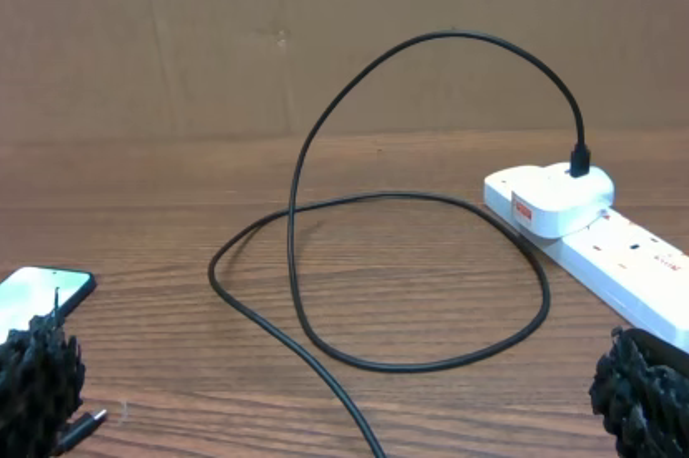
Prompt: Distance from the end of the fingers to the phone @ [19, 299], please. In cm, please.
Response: about 40.2 cm

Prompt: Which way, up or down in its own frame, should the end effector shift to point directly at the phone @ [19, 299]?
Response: down

